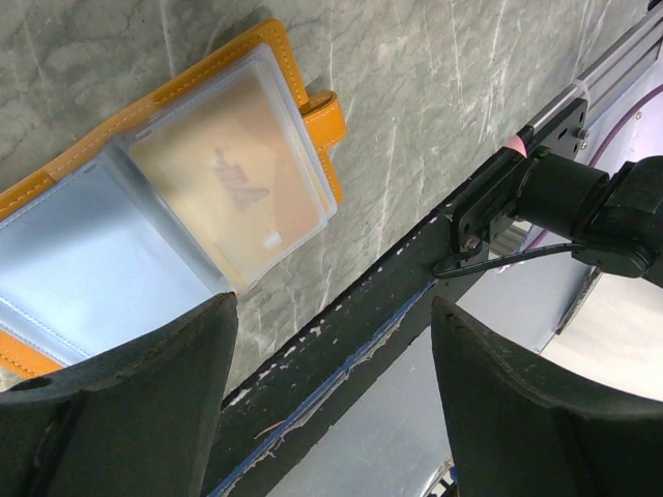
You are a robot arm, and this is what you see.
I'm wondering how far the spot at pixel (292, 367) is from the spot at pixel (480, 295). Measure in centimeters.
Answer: ~25.1 cm
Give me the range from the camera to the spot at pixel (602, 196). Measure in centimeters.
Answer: ~33.8 cm
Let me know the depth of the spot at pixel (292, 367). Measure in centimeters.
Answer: ~29.6 cm
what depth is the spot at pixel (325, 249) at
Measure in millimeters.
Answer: ~266 mm
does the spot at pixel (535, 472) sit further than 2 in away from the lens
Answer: yes
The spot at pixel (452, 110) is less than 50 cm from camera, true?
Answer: yes
